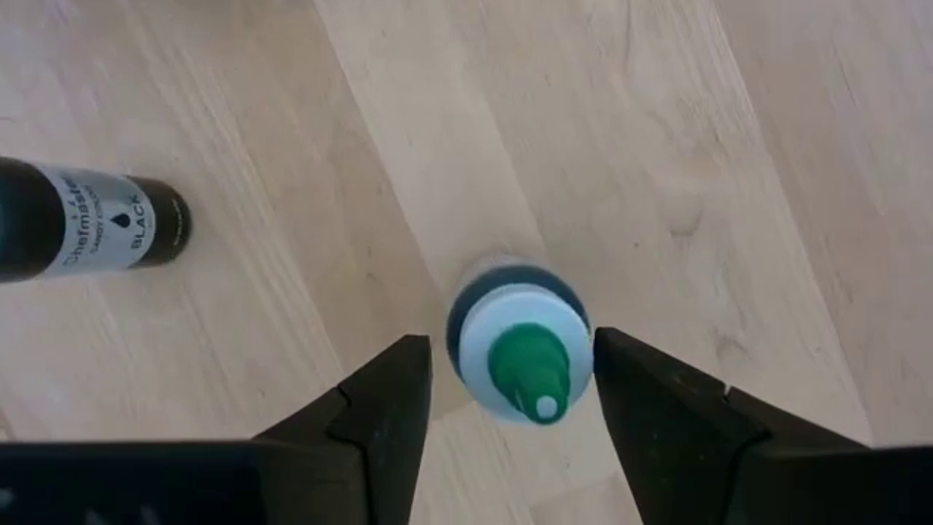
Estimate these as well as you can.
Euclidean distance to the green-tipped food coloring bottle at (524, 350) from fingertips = 2.4 cm.
